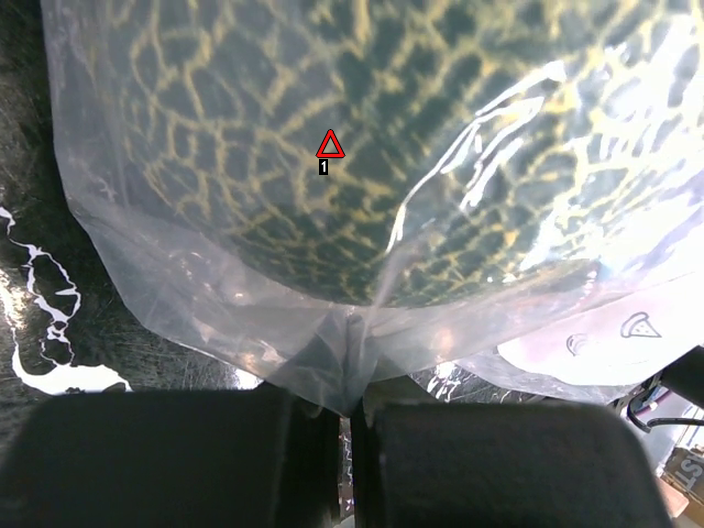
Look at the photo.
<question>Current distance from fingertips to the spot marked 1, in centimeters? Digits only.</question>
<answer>9.0</answer>
